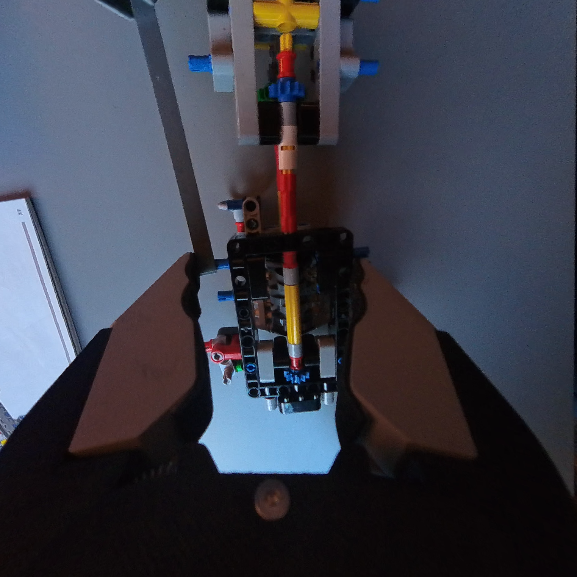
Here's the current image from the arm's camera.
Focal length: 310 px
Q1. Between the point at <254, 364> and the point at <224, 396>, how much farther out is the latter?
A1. It's 0.07 meters deeper.

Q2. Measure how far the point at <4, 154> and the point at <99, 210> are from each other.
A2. Close to 0.06 meters.

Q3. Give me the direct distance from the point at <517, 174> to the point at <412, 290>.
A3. 0.08 meters or so.

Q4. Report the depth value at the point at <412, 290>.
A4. That's 0.19 meters.

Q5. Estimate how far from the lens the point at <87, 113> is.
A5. The point at <87, 113> sits about 0.17 meters away.

